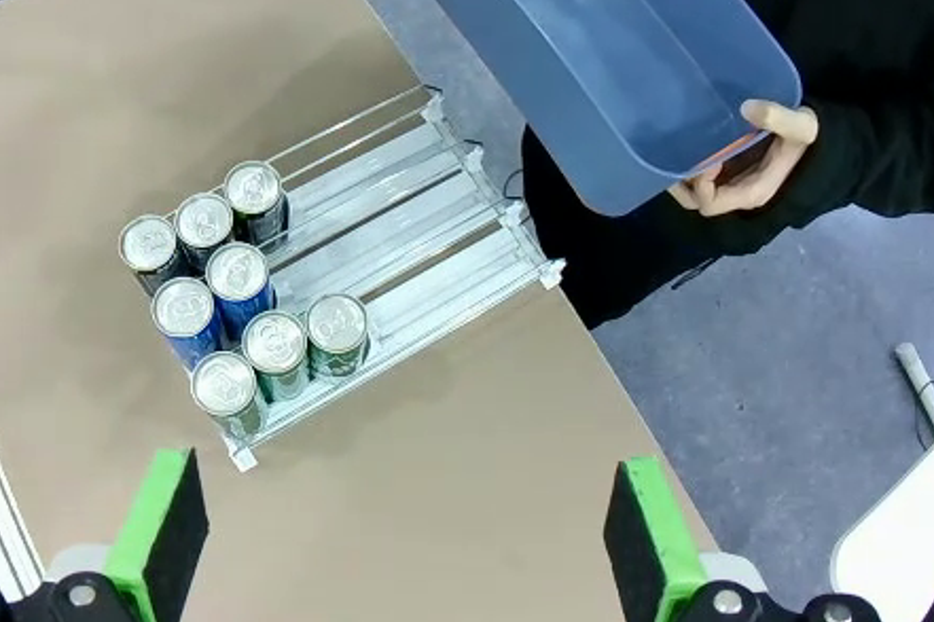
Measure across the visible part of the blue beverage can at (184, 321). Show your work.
True span ≈ 4.7 cm
Edges: (165, 335), (212, 302)
Span in the image = √((212 − 165)² + (335 − 302)²) = 57 px
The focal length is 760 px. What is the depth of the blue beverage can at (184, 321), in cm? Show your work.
Depth = focal length × true span ÷ span in the image = 760 × 4.7 ÷ 57 = 62.7 cm
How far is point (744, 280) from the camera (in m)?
1.841
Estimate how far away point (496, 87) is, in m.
1.939
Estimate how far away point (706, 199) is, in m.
0.543
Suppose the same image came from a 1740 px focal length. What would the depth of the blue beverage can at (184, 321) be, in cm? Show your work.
Depth = focal length × true span ÷ span in the image = 1740 × 4.7 ÷ 57 = 143.5 cm
